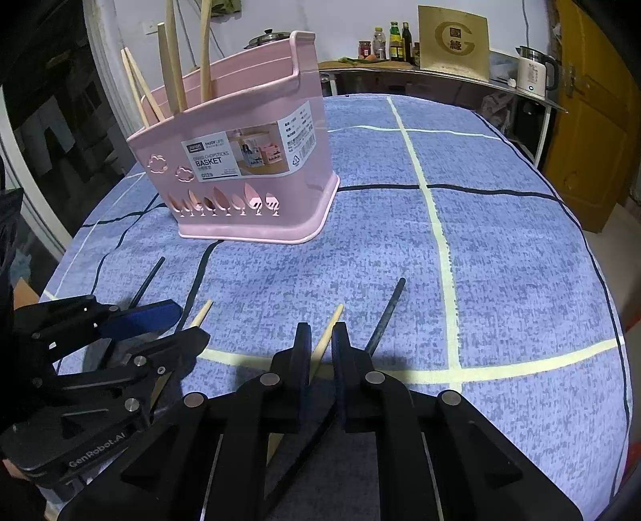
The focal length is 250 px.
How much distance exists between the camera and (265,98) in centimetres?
10.0

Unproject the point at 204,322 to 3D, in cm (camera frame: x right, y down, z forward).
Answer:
(-7.4, 3.5, 14.5)

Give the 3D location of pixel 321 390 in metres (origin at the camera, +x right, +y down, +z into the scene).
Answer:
(0.001, 0.059, 0.110)

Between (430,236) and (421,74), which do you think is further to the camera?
(421,74)

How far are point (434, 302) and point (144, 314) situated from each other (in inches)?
6.94

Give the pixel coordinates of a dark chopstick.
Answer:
(383, 317)

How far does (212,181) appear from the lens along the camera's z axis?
15.2 centimetres

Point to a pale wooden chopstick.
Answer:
(327, 334)

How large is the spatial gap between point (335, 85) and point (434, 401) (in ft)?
3.739

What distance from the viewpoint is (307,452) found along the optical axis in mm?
91

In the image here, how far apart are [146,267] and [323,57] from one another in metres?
1.497

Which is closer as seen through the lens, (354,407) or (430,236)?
(354,407)

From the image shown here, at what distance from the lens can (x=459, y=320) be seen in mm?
117

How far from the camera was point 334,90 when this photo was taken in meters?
0.857

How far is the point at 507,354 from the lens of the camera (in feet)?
0.322

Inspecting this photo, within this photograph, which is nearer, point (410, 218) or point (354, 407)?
point (354, 407)

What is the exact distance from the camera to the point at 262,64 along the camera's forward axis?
4.57 inches

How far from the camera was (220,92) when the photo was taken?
13.5 cm

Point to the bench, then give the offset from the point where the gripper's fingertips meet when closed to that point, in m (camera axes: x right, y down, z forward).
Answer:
[500,248], offset (0.126, -0.051, 0.009)

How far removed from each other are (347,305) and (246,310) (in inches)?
2.41
